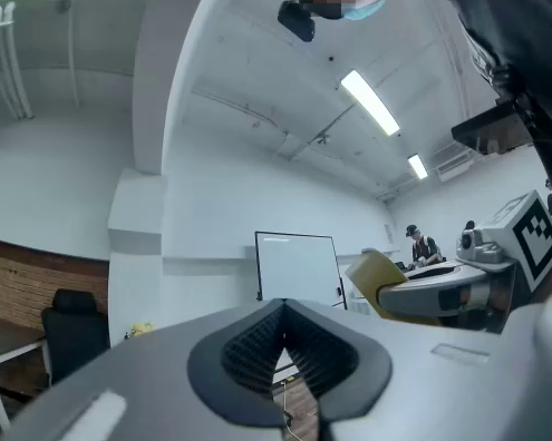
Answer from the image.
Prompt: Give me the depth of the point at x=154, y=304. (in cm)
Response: 104.6 centimeters.

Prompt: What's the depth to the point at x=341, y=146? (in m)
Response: Approximately 2.468 meters.

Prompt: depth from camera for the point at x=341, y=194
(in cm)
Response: It's about 295.3 centimeters away.

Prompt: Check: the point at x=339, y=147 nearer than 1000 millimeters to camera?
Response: no

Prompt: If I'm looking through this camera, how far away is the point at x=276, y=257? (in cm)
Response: It's roughly 161.1 centimeters from the lens.

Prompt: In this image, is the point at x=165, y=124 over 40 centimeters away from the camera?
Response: yes

